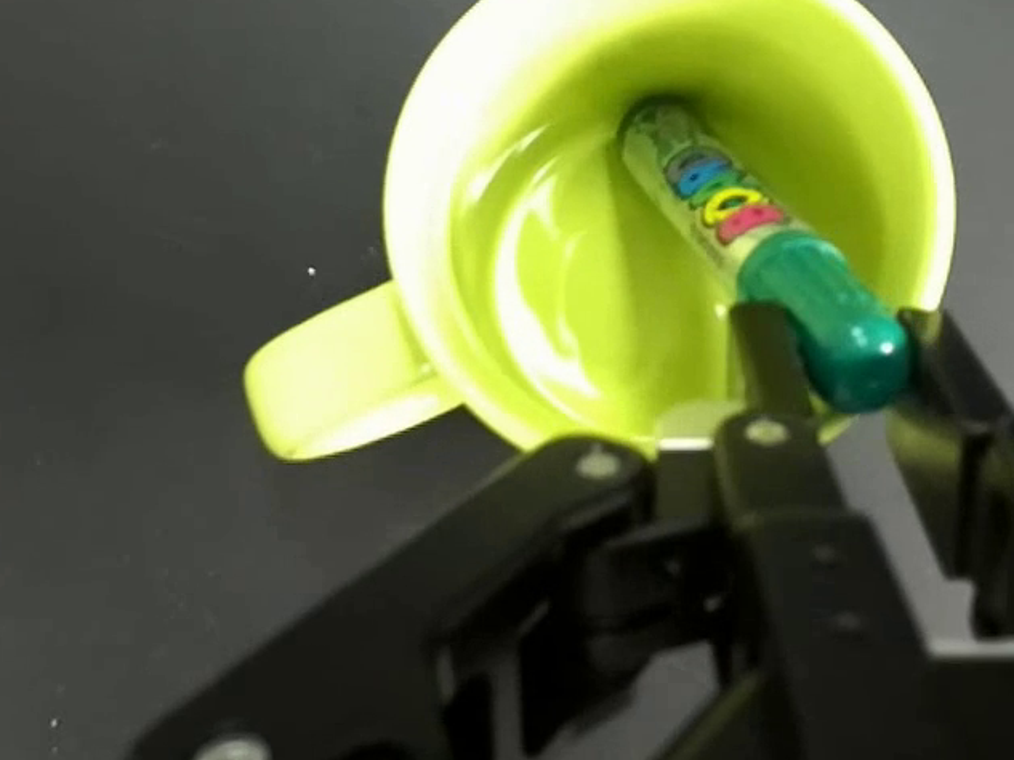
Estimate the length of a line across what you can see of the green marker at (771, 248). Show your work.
Real size ≈ 1.5 cm
Endpoints: (731, 285), (802, 221)
Apparent size = √((802 − 731)² + (285 − 221)²) = 96 px
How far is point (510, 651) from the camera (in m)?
0.10
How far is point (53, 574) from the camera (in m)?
0.26
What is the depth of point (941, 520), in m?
0.15
